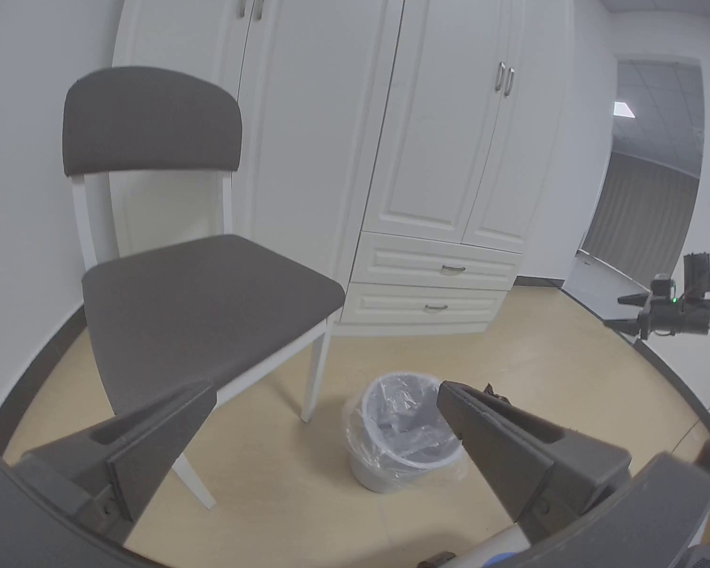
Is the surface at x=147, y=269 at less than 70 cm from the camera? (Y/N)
Y
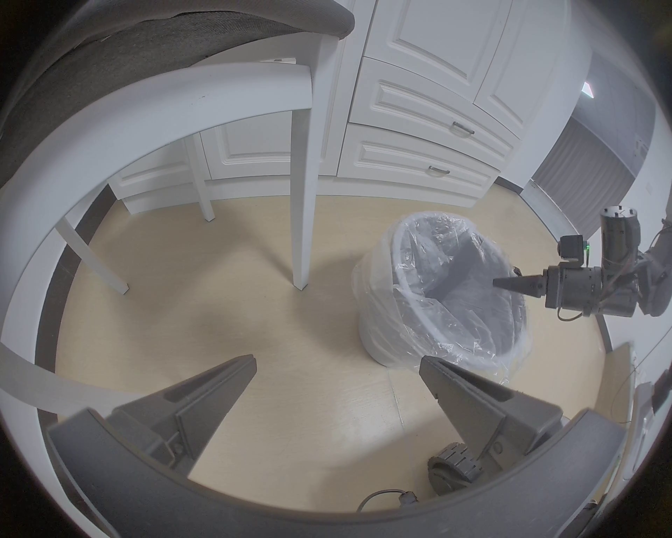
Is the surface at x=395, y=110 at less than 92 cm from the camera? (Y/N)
Y
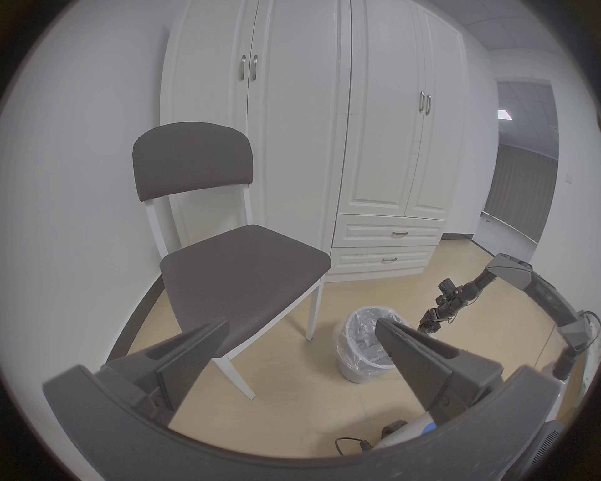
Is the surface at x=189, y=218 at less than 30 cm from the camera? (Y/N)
N
